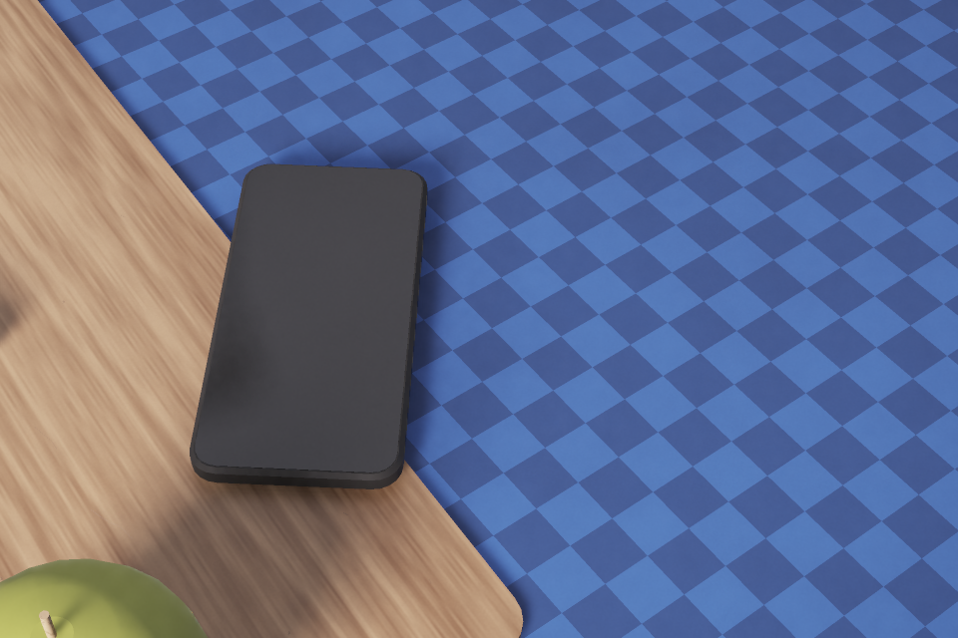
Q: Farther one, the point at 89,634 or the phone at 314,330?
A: The phone at 314,330.
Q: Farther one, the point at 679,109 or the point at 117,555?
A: The point at 679,109.
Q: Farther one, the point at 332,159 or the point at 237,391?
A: The point at 332,159.
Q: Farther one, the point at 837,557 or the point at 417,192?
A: The point at 417,192.
